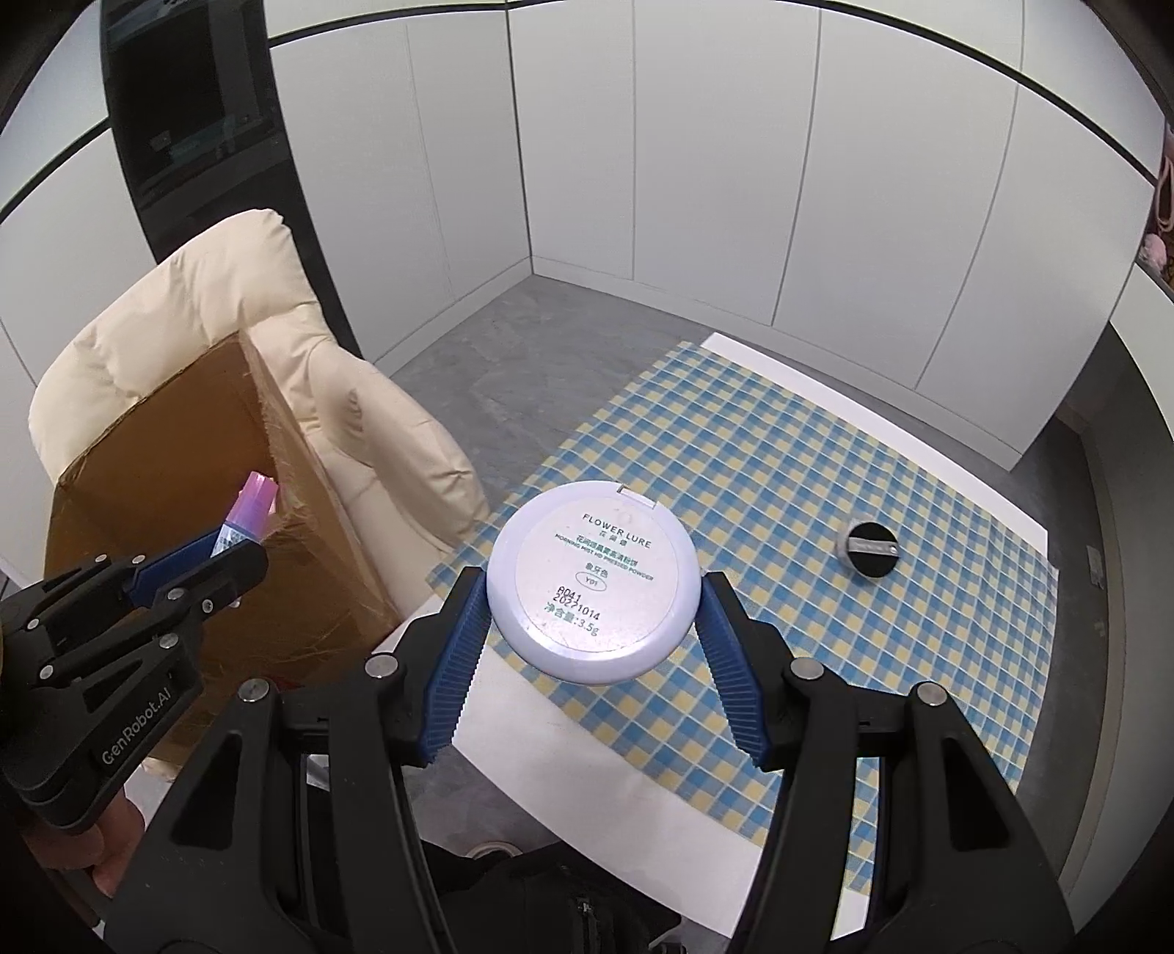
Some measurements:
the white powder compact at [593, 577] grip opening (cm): 5.5
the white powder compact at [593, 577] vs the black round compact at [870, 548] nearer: white powder compact
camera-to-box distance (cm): 35.8
